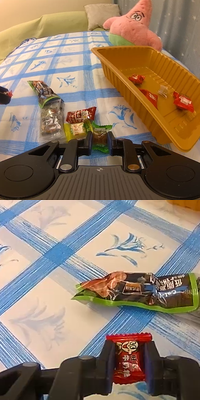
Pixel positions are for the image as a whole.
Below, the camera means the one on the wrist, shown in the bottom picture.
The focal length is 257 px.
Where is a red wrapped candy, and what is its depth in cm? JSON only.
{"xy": [126, 364], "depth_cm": 14.2}
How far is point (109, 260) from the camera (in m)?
0.28
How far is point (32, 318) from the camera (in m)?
0.23
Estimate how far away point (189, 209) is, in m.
0.33
